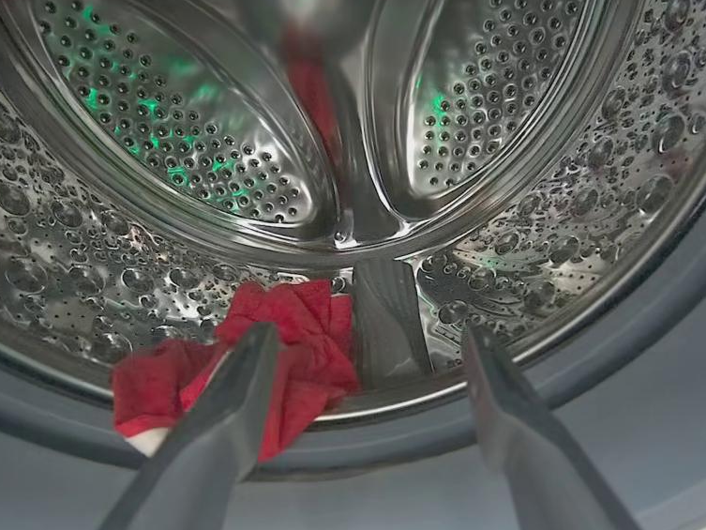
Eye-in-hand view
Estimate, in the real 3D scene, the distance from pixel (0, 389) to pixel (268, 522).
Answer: 12.1cm
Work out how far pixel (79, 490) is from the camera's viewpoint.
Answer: 17.3cm
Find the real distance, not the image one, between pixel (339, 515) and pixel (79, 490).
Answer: 9.8cm
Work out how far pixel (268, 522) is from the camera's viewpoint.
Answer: 18.1cm
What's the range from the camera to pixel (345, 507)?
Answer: 18.0cm
